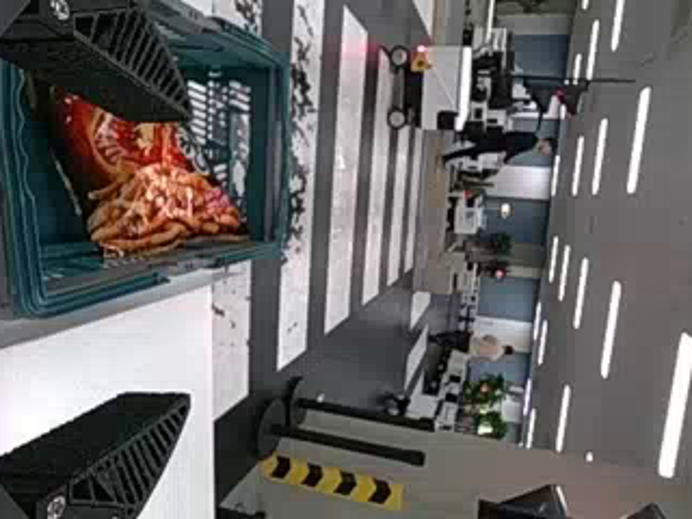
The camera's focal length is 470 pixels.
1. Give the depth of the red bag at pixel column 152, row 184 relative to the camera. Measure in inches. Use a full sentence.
From the lens, the red bag at pixel column 152, row 184 is about 15.5 in away.
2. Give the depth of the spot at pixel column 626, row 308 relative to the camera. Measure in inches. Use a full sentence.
From the lens, the spot at pixel column 626, row 308 is about 212.0 in away.
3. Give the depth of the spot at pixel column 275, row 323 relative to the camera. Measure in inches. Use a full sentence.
From the lens, the spot at pixel column 275, row 323 is about 103.9 in away.
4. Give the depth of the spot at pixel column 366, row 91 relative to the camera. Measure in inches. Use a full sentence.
From the lens, the spot at pixel column 366, row 91 is about 146.9 in away.
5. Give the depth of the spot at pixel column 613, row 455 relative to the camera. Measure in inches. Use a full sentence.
From the lens, the spot at pixel column 613, row 455 is about 202.2 in away.
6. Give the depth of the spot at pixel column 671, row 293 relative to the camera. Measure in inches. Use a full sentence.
From the lens, the spot at pixel column 671, row 293 is about 160.4 in away.
